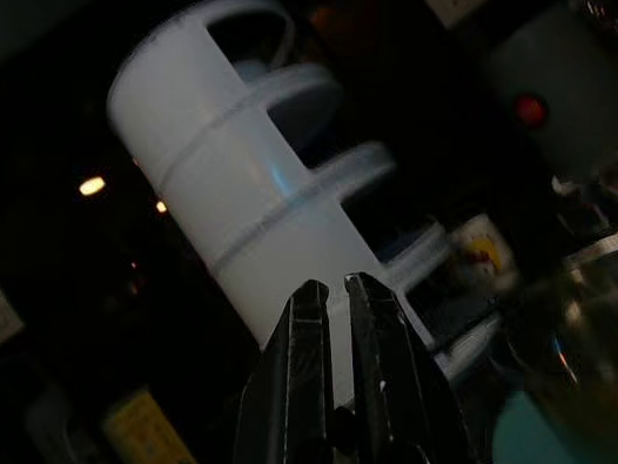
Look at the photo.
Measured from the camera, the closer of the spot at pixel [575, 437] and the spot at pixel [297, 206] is the spot at pixel [575, 437].
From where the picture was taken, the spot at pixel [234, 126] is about 44.4 cm away.
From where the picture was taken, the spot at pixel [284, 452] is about 6.3 cm away.
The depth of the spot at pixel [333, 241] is 43.1 cm.
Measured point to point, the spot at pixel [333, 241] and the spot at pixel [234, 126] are 14.0 cm apart.
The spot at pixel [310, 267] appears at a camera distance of 43.2 cm.
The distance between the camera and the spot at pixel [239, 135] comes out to 44.2 cm.
